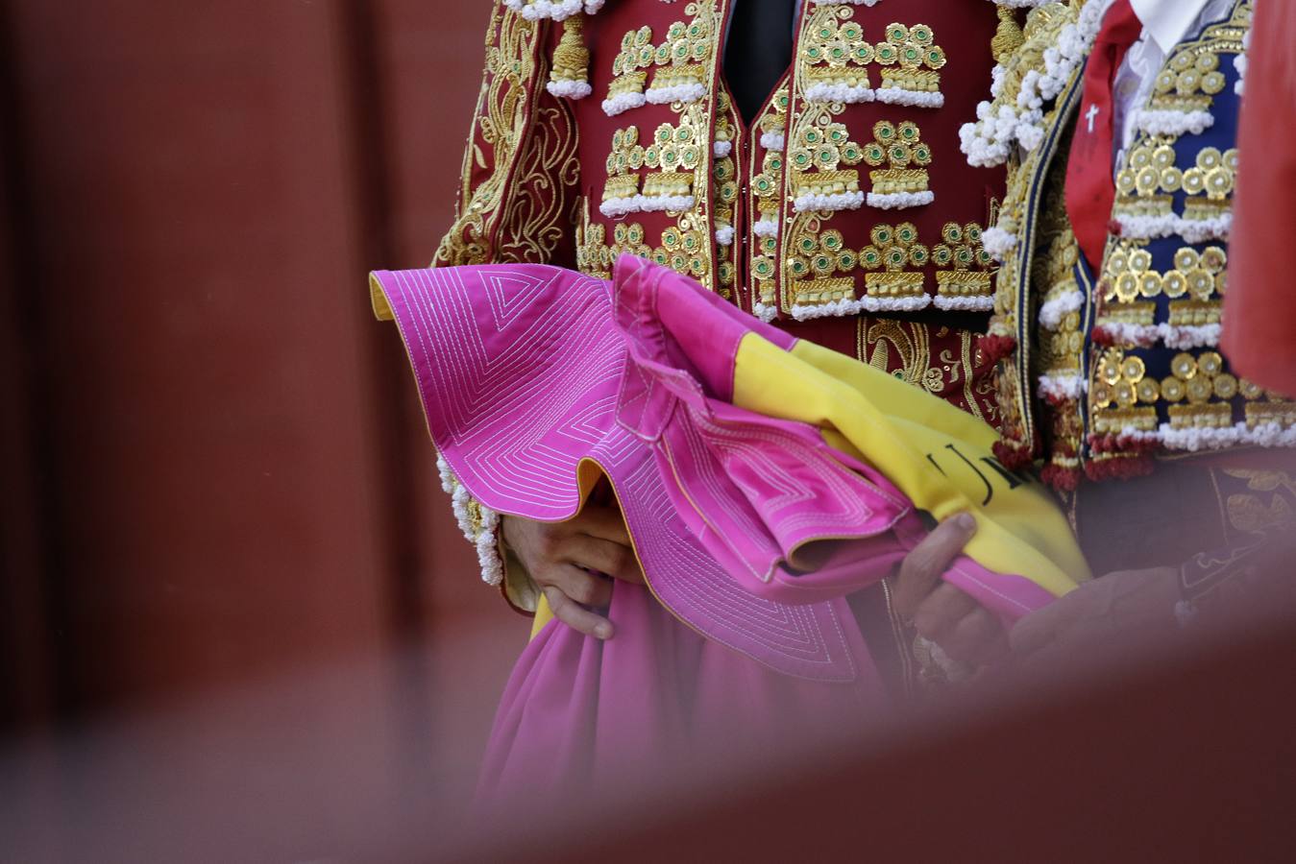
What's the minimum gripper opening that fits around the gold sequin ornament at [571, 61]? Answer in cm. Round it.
Approx. 3 cm.
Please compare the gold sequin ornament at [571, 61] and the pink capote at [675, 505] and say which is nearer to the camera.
The pink capote.
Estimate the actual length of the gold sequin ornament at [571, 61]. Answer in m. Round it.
Approx. 0.07 m.
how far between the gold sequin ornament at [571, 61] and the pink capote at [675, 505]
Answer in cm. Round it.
Approx. 54 cm.
